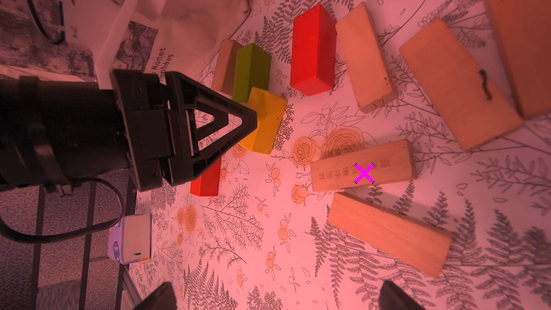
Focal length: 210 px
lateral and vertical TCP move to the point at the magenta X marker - right 6cm, up 2cm
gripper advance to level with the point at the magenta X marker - 7cm
